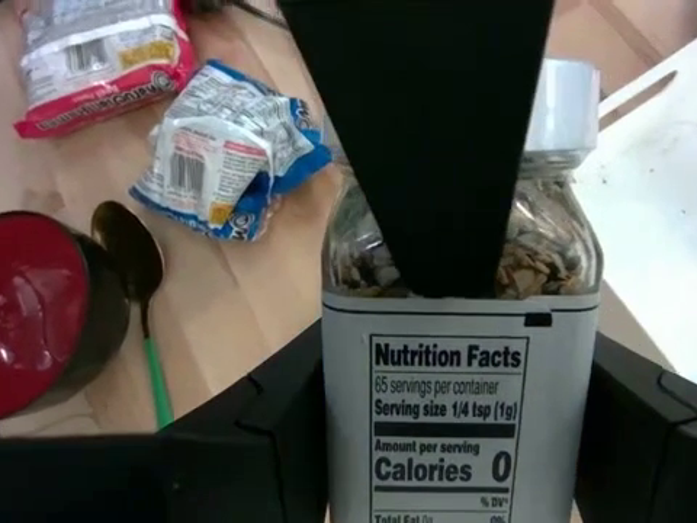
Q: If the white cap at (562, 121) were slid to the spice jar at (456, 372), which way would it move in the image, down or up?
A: Down.
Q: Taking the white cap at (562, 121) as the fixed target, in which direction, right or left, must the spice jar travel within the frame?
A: Right.
